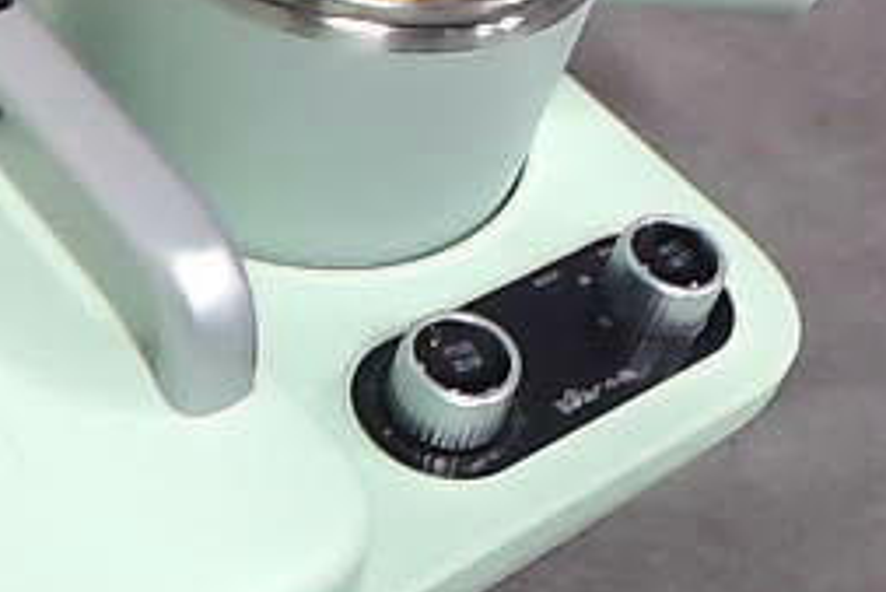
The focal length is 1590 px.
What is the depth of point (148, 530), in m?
0.350
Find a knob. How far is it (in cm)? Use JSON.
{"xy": [457, 369], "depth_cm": 41.7}
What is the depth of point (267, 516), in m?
0.359
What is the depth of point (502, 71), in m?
0.416
